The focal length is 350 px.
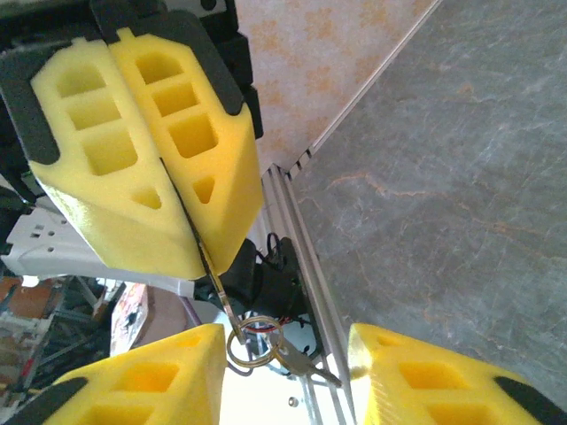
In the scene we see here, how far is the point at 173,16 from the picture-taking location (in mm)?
97

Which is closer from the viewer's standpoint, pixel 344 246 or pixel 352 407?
pixel 352 407

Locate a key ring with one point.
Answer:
(249, 350)

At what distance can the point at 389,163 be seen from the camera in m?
0.441

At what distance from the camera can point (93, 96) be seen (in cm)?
8.1

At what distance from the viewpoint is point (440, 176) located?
1.207ft

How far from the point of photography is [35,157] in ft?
0.238

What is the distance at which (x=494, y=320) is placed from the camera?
0.270m

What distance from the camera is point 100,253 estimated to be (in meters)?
0.085

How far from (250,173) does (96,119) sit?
0.039m

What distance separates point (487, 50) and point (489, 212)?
0.204m

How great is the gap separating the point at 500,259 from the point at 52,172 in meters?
0.315

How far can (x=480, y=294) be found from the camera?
286 millimetres

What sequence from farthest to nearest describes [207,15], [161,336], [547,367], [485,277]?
[161,336]
[485,277]
[547,367]
[207,15]

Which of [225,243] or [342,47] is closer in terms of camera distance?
[225,243]

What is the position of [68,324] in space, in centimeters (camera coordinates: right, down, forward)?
(-201.8, 106.2, 316.9)

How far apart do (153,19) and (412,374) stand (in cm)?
11.1

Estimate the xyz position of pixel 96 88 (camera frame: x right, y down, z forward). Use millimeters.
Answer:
(-49, -31, 88)
